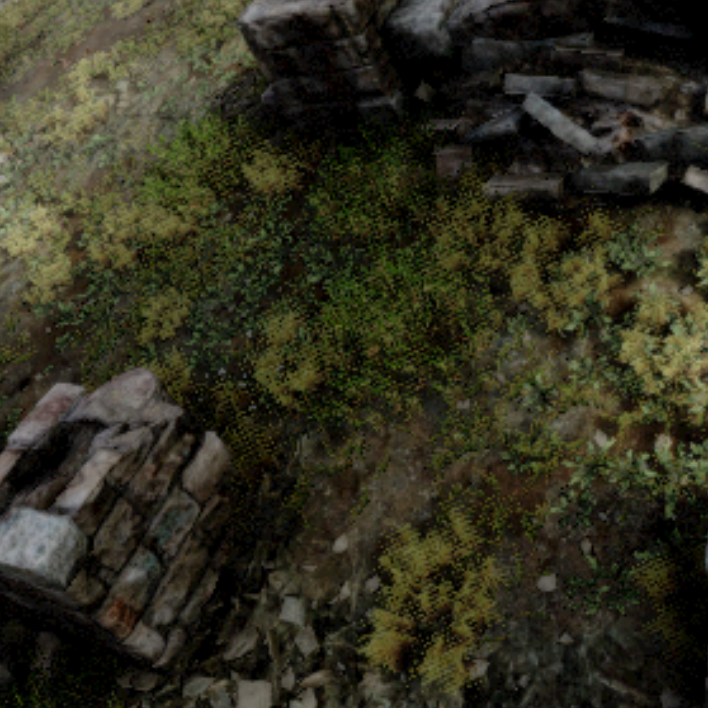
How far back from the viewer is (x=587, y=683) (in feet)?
15.3

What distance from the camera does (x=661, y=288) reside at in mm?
5690

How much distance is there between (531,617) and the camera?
4.98 m

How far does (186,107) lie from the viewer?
10.4m

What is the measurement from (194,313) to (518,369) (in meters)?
3.44

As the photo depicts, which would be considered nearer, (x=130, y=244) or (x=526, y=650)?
(x=526, y=650)

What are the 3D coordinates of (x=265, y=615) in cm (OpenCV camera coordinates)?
(-55, 168, 579)

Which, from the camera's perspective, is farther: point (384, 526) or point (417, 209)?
point (417, 209)

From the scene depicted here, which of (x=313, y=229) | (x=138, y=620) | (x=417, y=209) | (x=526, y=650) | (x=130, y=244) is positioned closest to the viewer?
(x=526, y=650)

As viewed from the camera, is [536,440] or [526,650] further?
[536,440]

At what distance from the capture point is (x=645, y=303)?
219 inches

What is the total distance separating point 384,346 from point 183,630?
236 centimetres

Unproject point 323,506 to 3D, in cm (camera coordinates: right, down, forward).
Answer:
(-18, 103, 605)

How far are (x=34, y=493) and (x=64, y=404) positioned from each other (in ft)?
3.01

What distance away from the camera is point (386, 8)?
24.6 ft

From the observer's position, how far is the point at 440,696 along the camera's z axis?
4993 millimetres

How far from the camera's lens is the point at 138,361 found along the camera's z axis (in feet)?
25.8

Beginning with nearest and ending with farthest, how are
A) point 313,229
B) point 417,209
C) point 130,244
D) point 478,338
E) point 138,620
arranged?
point 138,620
point 478,338
point 417,209
point 313,229
point 130,244

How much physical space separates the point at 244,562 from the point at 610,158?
13.6ft

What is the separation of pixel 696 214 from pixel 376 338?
2588 millimetres

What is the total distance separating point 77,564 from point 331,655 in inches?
64.3

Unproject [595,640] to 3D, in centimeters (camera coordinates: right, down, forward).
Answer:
(138, 157, 476)

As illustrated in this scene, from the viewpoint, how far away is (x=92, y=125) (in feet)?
36.7
